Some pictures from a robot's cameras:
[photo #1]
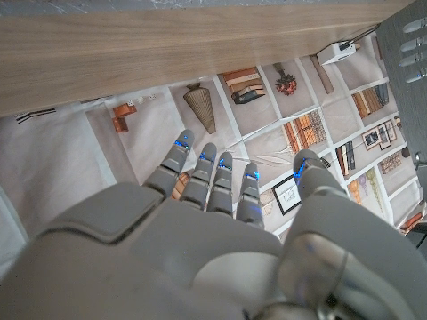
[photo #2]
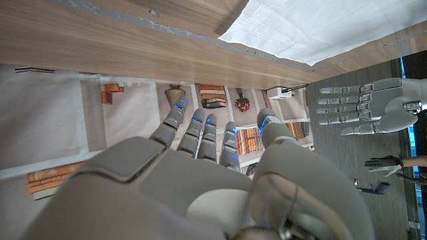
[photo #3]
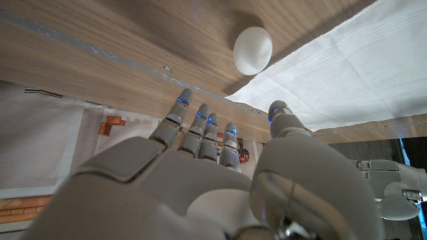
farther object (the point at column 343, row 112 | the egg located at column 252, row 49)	The point at column 343, row 112
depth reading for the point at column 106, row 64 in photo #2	37.0 centimeters
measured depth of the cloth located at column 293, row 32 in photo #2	31.5 centimeters
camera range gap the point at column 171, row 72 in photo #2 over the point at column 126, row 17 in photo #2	22.3 centimeters
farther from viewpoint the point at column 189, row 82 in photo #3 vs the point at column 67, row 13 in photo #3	The point at column 189, row 82 in photo #3
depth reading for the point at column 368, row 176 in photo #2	150.5 centimeters
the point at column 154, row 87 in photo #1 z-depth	51.2 centimeters
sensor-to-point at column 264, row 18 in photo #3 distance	15.6 centimeters
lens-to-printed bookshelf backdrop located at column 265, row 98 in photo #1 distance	62.6 centimeters
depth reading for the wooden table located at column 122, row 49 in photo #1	32.9 centimeters
